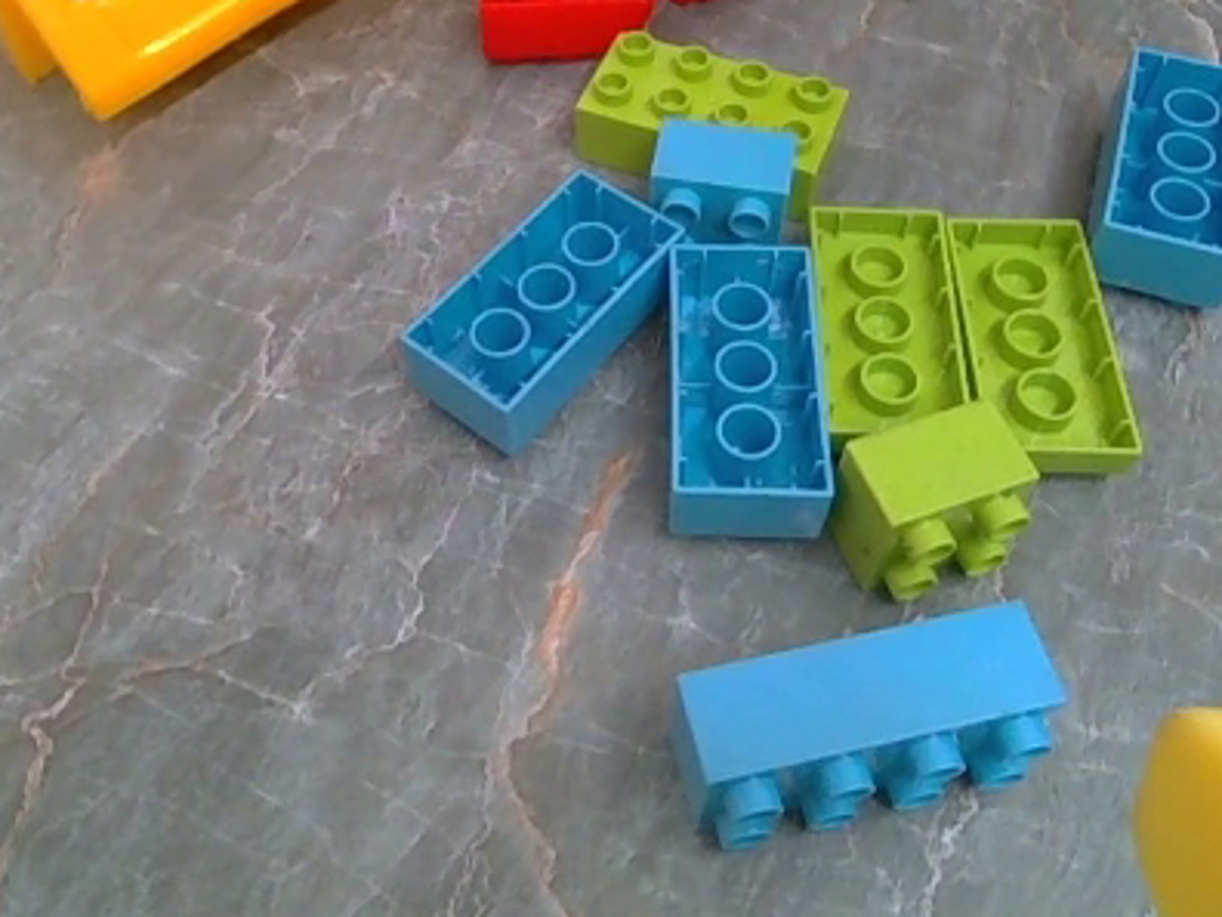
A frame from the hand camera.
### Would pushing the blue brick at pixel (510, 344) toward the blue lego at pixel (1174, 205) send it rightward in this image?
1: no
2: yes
2: yes

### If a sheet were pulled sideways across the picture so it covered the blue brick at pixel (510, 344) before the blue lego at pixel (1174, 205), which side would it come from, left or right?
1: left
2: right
1: left

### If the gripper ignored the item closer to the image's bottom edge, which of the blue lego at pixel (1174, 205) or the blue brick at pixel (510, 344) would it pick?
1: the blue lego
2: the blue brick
1: the blue lego

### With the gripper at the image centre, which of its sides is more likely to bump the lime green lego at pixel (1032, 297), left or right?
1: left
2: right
2: right

